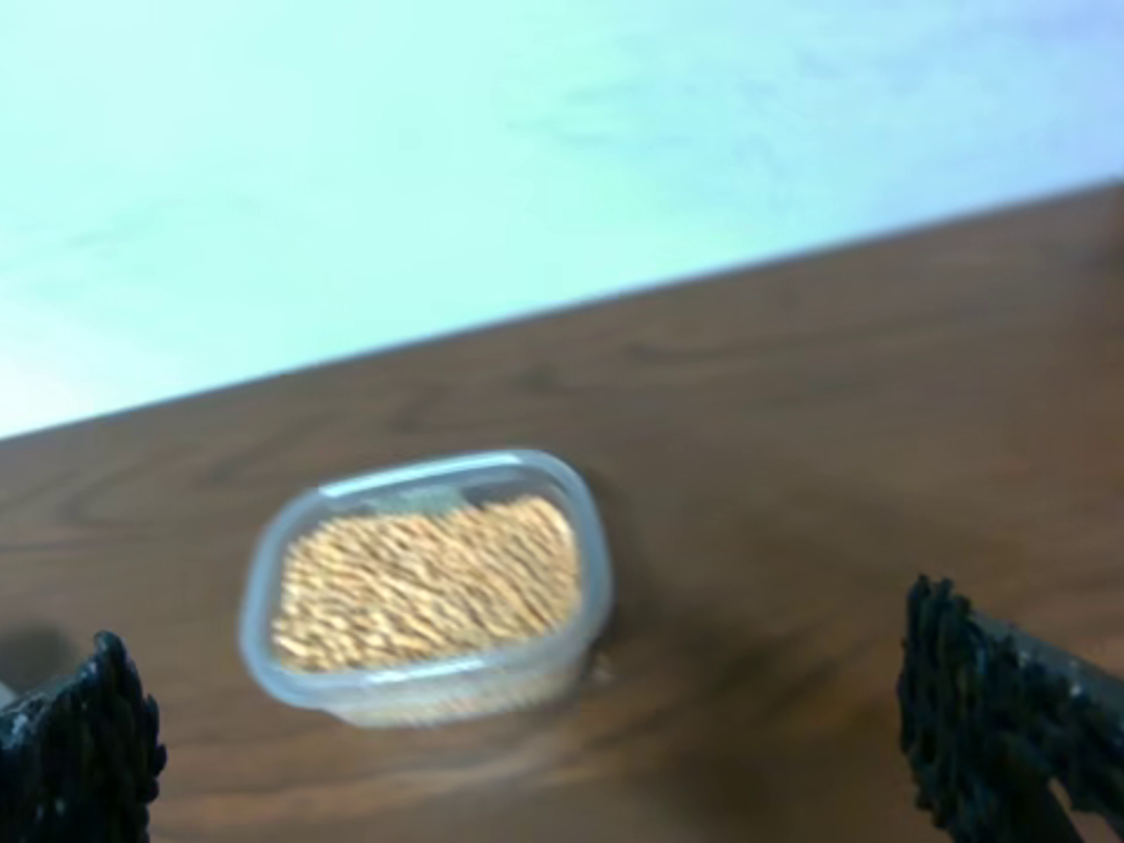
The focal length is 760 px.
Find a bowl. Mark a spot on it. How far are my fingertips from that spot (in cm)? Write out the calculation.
Where the fingertips would meet: pixel (496, 696), depth ≈ 9.5 cm
Bowl: pixel (513, 677), depth ≈ 30.2 cm
Ahead = object depth − fingertip depth = 30.2 − 9.5 = 20.7 cm
Right of the fingertips ≈ 0.6 cm
Down from the fingertips ≈ 6.9 cm
Total distance = √(ahead² + right² + down²) = √(20.7² + 0.6² + 6.9²) = 21.8 cm
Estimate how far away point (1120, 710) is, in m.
0.06
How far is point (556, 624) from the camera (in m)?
0.34
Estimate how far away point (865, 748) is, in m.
0.31
